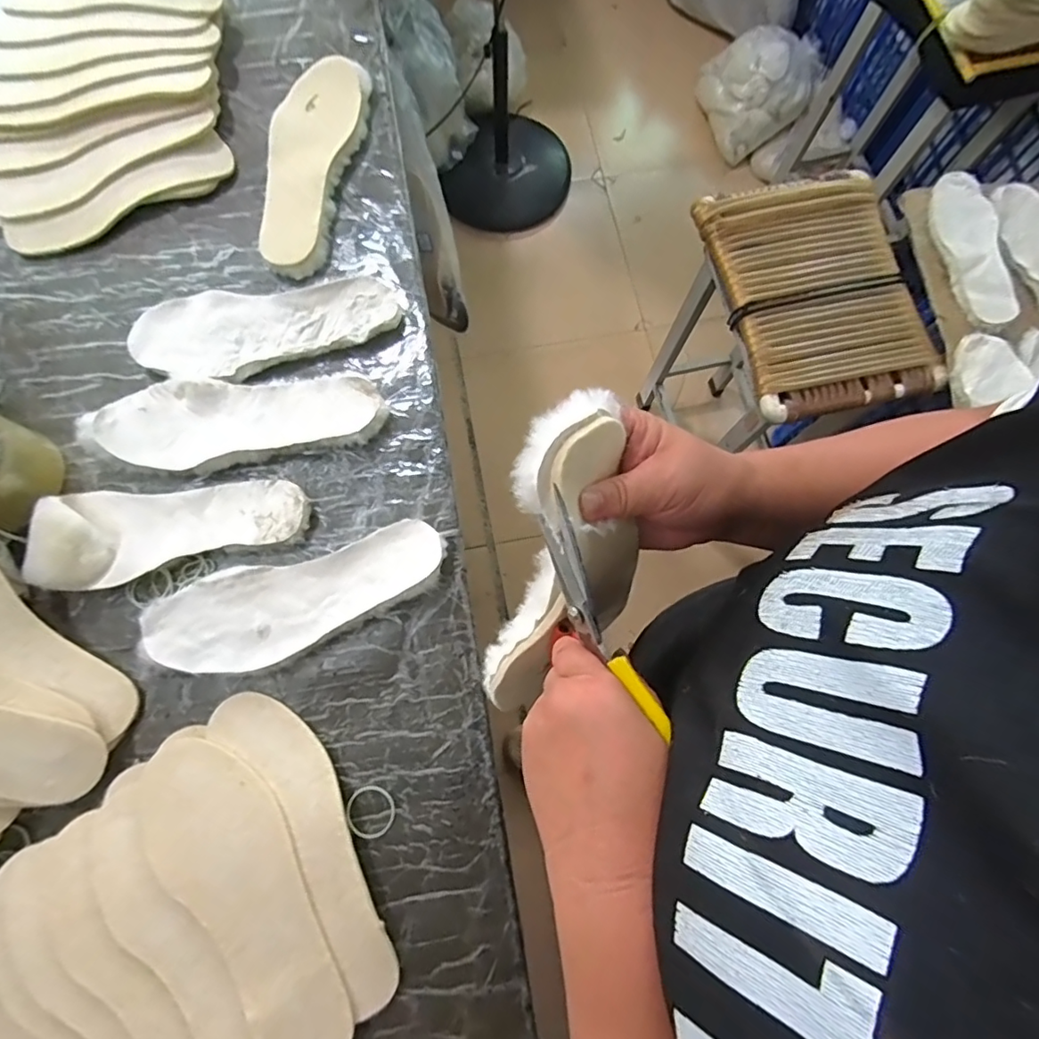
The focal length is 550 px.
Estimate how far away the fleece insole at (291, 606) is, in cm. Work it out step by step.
Edges: (140, 644), (443, 560)
Physical span ≈ 28.9 cm
Span in the image = √((443 - 140)² + (644 - 560)²) = 314 px
Distance = focal length × physical span / span in the image = 550 × 28.9 / 314 = 50.6 cm
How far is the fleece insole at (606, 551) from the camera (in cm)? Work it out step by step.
Edges: (573, 392), (525, 714)
Physical span ≈ 19.6 cm
Span in the image = √((573 - 525)² + (714 - 392)²) = 326 px
Distance = focal length × physical span / span in the image = 550 × 19.6 / 326 = 33.1 cm
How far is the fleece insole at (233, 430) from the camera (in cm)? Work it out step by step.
Edges: (77, 426), (385, 420)
Physical span ≈ 31.1 cm
Span in the image = √((385 - 77)² + (426 - 420)²) = 308 px
Distance = focal length × physical span / span in the image = 550 × 31.1 / 308 = 55.5 cm
